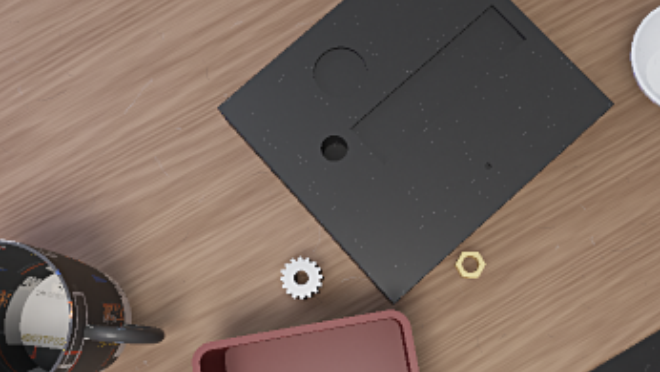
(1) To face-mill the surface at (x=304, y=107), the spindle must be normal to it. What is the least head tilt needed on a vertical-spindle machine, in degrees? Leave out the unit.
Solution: 0
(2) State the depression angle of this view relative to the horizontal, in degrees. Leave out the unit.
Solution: 77
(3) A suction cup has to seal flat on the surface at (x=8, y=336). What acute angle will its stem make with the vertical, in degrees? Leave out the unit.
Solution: 83
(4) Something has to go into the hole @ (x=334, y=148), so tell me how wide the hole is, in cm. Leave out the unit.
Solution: 2
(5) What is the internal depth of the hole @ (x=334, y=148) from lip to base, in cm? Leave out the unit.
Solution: 2
